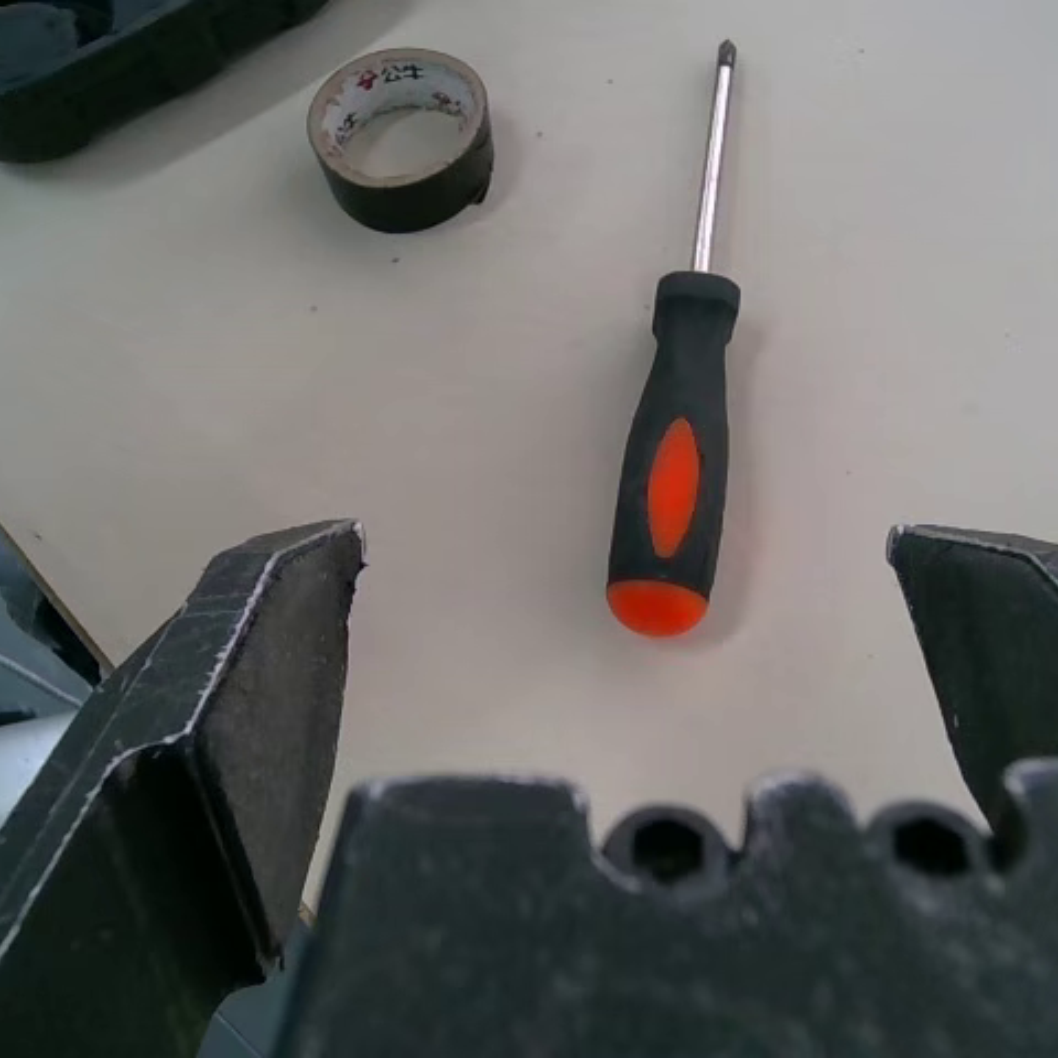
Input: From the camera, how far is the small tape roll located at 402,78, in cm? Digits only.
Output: 25.1
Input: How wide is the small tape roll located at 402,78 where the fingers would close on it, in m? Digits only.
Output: 0.048
